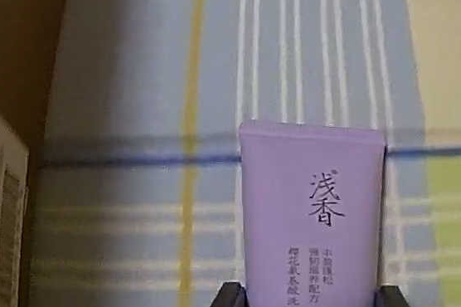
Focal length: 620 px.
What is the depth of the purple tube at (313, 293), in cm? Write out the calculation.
Physical span ≈ 2.8 cm
Endpoints: (247, 293), (373, 293)
Span in pixels = 373 − 247 = 126 px
Distance = focal length × physical span ÷ span in pixels = 620 × 2.8 ÷ 126 = 13.8 cm
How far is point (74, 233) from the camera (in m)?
0.181
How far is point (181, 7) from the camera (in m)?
0.219
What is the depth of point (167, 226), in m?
0.184
